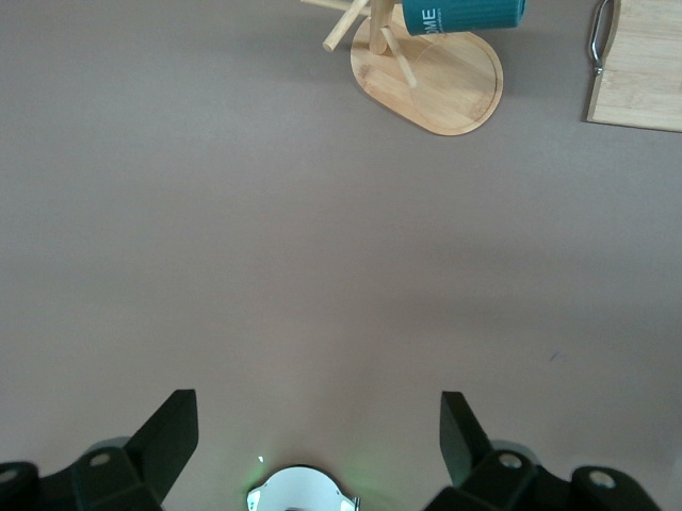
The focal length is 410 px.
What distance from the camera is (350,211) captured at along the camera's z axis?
0.624 metres

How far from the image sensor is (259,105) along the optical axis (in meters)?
0.597

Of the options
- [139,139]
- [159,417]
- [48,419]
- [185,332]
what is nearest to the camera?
[159,417]

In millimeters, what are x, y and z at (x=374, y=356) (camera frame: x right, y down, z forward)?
(49, 156, 672)

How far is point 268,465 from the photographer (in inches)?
28.50

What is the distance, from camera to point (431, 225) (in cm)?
62.4

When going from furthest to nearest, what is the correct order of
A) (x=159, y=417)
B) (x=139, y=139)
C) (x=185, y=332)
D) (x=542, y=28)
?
(x=185, y=332) → (x=139, y=139) → (x=542, y=28) → (x=159, y=417)

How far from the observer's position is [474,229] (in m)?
0.623

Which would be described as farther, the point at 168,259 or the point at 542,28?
the point at 168,259

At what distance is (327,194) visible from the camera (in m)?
0.620

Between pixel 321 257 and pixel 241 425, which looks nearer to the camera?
pixel 321 257

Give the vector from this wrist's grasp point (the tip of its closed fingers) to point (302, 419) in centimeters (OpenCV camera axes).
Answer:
(-6.2, 21.0, 53.8)

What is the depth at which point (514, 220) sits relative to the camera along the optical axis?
2.028ft

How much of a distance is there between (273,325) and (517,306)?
38.8cm

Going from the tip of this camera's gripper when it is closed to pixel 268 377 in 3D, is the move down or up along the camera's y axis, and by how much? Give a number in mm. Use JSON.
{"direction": "down", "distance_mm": 133}

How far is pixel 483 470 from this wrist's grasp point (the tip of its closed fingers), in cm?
7.6

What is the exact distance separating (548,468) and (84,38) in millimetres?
997

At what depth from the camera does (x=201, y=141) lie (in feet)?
2.003

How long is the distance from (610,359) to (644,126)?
0.358 metres

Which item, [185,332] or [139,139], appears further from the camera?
[185,332]

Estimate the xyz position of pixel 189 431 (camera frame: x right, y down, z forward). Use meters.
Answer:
(-0.055, 0.061, 0.146)

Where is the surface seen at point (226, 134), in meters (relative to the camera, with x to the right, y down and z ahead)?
(-0.174, -0.185, 0.607)

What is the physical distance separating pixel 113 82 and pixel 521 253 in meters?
0.658

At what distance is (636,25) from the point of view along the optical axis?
0.543m

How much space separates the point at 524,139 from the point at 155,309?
62.7 cm

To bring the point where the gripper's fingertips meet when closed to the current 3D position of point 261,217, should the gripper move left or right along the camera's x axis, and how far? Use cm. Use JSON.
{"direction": "left", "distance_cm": 11.6}

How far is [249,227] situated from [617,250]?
0.561 meters
